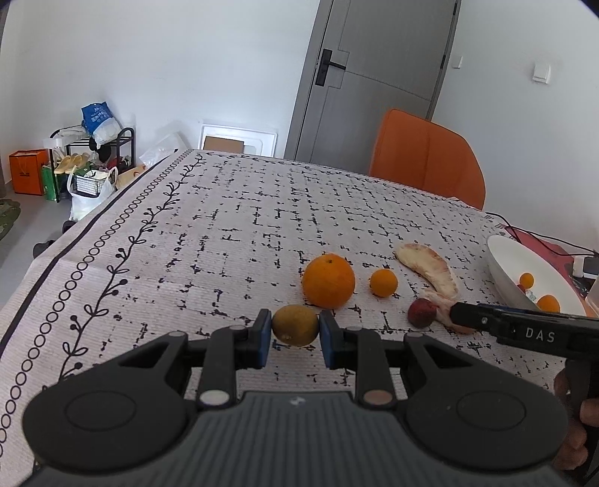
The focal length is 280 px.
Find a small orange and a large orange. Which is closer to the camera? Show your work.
Small orange: pixel (383, 281), depth: about 23.2 cm
Large orange: pixel (329, 280), depth: about 20.2 cm
Comparison: 20.2 < 23.2
Closer to the camera: large orange
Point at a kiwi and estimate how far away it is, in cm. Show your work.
Position in the image: (294, 321)
Edge pixels: (295, 305), (295, 346)
Span in the image = 346 - 305 = 41 px
True span: about 2.0 cm
Depth = focal length * true span / span in the image = 280 * 2.0 / 41 = 13.7 cm
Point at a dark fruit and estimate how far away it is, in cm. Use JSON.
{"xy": [423, 311], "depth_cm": 21.2}
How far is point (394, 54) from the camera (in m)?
1.324
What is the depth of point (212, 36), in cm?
121.6
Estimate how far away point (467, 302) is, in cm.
25.6
